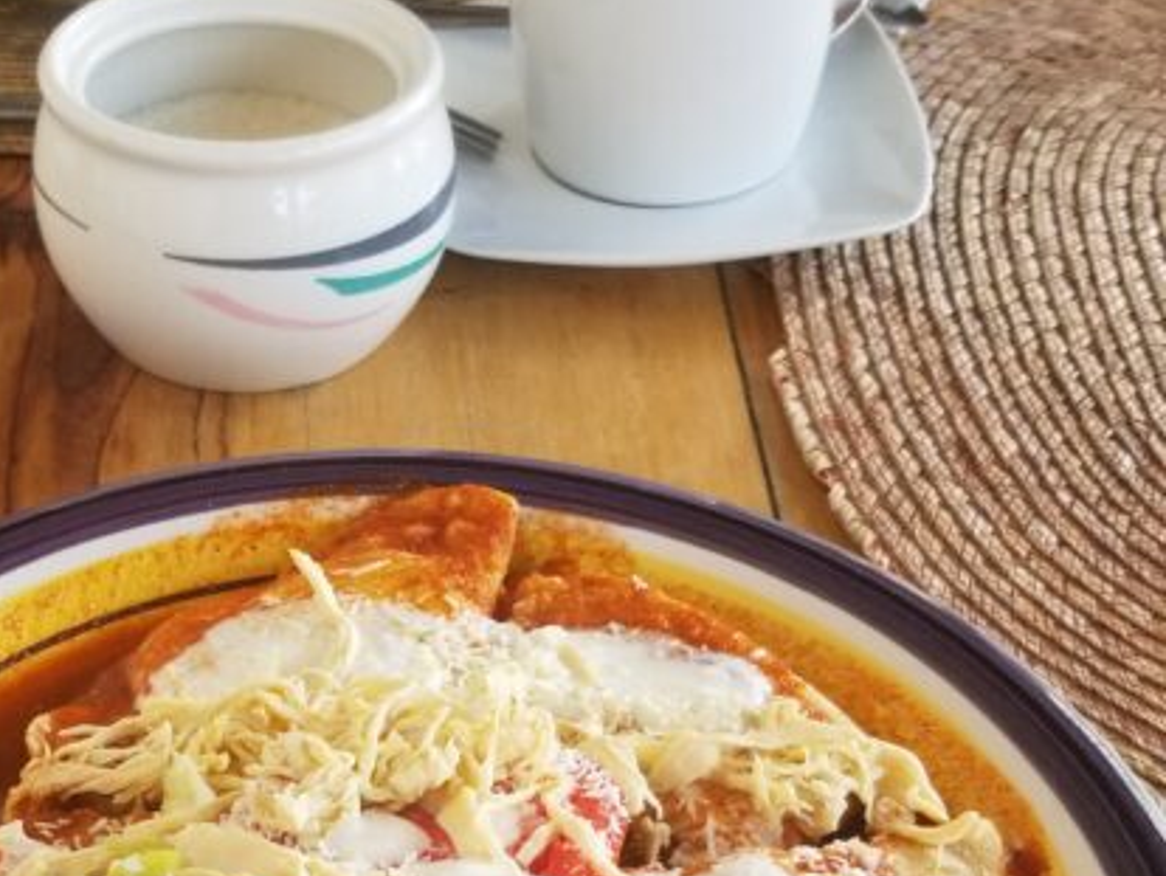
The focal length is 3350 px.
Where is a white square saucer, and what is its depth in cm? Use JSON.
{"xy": [770, 218], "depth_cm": 92.6}
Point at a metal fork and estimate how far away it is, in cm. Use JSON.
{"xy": [26, 111], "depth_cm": 97.9}
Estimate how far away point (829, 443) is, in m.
0.869
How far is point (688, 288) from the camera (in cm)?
92.9
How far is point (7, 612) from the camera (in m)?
0.763
